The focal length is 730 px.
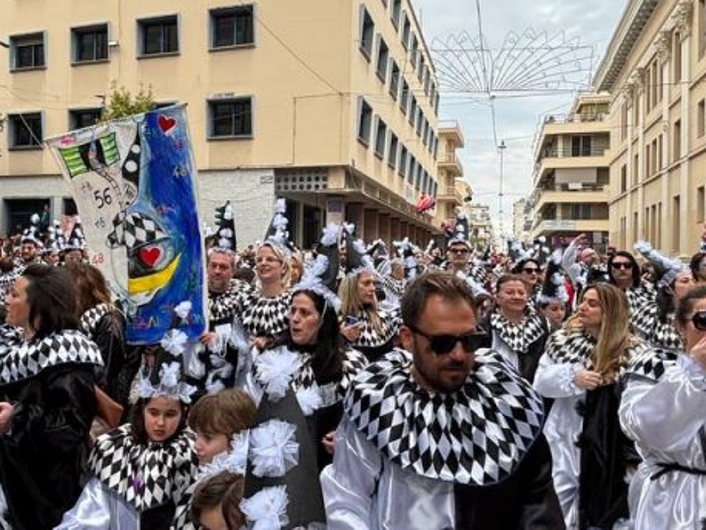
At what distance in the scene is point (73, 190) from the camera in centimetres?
492

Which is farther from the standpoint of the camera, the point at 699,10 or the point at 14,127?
the point at 699,10

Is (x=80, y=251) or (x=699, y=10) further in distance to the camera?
(x=699, y=10)

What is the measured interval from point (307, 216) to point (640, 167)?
2910 centimetres

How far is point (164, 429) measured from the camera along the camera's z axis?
130 inches

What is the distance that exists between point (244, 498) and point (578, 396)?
327cm

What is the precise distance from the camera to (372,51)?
27.1 metres

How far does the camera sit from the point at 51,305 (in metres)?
3.76

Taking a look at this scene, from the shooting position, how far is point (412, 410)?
103 inches

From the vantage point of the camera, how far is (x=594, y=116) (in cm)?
7505

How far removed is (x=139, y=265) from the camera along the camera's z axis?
4.52 meters

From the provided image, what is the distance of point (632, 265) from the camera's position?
7330 millimetres

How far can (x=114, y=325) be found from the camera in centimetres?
497

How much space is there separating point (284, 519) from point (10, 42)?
29909 millimetres

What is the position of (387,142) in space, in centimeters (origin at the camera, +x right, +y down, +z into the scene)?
(135, -531, 3175)

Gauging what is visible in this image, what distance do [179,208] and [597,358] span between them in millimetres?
2773

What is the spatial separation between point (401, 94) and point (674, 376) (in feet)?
113

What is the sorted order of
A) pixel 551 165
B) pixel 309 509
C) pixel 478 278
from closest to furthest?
pixel 309 509, pixel 478 278, pixel 551 165

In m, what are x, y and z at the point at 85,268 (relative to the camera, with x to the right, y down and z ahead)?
(-1.96, 0.02, 5.19)

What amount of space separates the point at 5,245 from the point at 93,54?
13.8 meters

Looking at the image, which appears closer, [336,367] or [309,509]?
[309,509]

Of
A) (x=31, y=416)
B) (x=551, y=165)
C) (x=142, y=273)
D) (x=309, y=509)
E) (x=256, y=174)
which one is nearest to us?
(x=309, y=509)

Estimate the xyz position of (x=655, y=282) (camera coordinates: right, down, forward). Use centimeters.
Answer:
(315, 17, 809)
